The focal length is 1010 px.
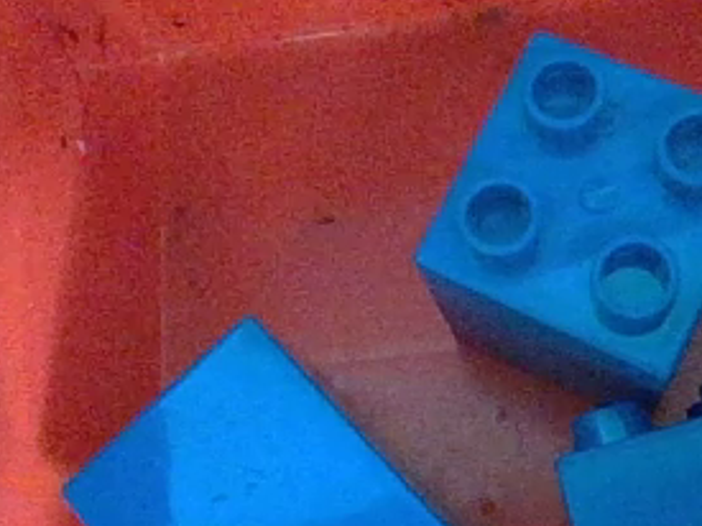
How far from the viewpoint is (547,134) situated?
0.110 metres

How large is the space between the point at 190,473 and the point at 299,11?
0.077 m

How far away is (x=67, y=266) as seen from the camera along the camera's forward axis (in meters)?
0.142

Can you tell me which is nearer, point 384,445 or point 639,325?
point 639,325

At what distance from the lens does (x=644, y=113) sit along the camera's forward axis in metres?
0.110

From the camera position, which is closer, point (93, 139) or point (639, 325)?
point (639, 325)

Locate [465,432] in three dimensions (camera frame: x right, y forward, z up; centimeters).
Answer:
(1.7, 14.4, -2.5)

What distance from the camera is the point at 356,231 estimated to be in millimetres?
157

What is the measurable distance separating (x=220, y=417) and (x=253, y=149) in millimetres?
58

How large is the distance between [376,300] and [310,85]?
0.123 feet

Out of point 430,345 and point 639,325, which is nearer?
point 639,325

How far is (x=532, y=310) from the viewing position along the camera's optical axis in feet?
0.354

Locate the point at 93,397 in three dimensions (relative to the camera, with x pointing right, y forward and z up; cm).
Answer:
(-3.5, 14.1, -1.9)

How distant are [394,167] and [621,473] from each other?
0.224 feet

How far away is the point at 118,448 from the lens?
0.120m

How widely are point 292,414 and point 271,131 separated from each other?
6.2 centimetres

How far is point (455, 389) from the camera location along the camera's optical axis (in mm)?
146

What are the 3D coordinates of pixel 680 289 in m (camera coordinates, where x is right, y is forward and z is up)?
(0.035, 0.104, -0.003)

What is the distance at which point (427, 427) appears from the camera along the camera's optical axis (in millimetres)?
145

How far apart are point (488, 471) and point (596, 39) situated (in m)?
0.068

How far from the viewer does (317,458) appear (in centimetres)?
11.5
